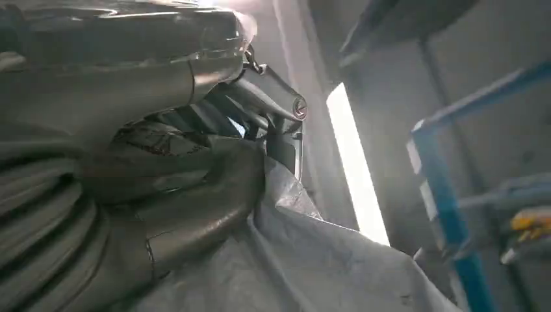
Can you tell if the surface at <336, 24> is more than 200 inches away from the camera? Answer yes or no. No
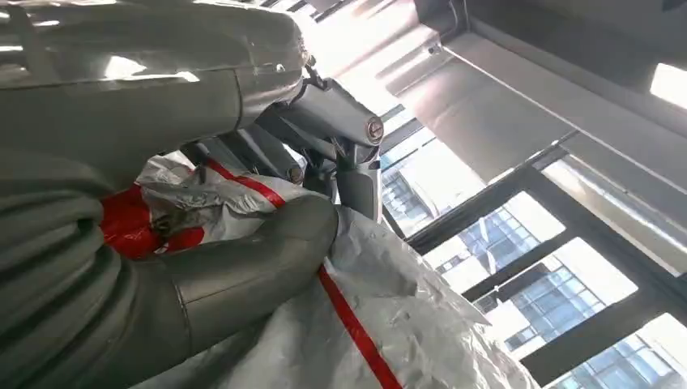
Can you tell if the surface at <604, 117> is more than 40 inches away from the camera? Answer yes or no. Yes
